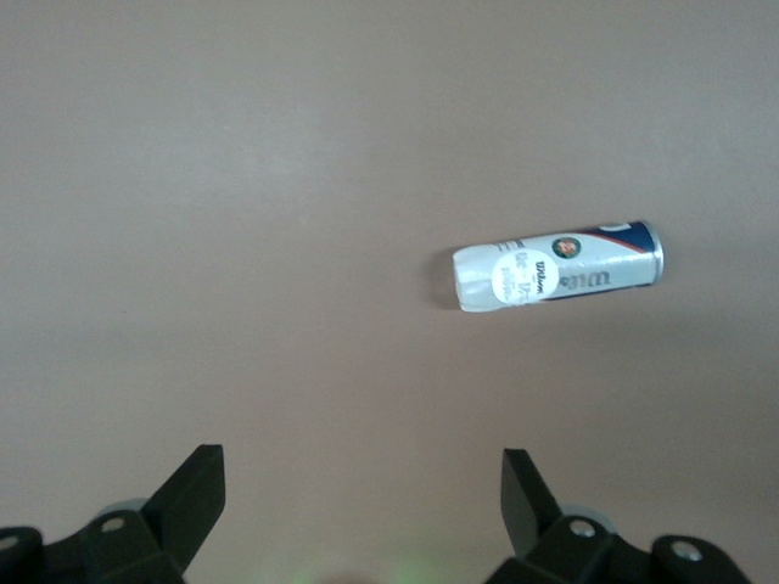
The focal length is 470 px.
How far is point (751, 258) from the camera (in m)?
0.556
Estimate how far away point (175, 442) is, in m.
0.647
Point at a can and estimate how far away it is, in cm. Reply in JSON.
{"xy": [579, 262], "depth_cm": 49.7}
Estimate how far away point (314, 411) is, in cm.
62.6
